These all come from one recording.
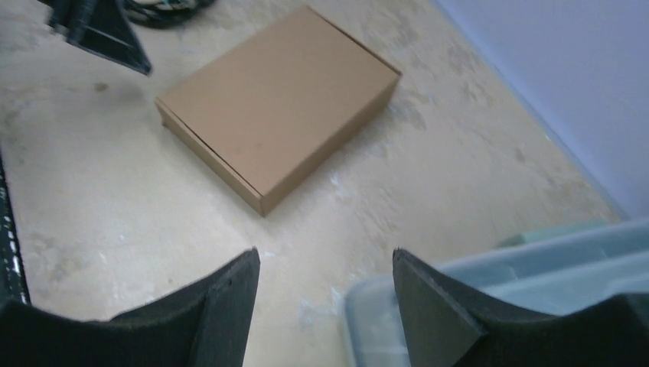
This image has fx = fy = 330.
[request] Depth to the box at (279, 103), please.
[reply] Its depth is about 41 cm.
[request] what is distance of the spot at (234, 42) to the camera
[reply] It's 52 cm away.
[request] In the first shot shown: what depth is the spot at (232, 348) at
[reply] 10 cm or so.
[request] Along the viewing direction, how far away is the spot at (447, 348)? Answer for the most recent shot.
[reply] About 8 cm.
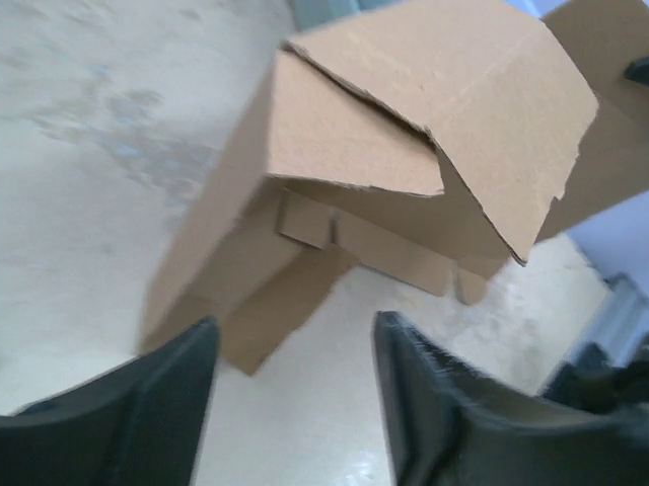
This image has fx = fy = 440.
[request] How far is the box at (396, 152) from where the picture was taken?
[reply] About 18 cm.
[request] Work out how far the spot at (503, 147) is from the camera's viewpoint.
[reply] Approximately 20 cm.
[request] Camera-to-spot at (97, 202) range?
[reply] Depth: 39 cm.
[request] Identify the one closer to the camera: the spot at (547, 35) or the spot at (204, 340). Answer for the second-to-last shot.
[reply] Should be the spot at (204, 340).
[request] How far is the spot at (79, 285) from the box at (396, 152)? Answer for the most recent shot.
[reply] They're about 30 cm apart.
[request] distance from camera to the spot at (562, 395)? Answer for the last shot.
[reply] The spot at (562, 395) sits about 51 cm away.
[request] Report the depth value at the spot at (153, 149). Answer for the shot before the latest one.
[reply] Maybe 43 cm.
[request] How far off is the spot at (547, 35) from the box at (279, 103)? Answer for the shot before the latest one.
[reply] The distance is about 42 cm.
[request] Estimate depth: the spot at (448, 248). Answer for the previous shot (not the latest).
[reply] The spot at (448, 248) sits about 42 cm away.
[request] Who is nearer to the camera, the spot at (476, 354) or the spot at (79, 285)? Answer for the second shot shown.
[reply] That's the spot at (79, 285).
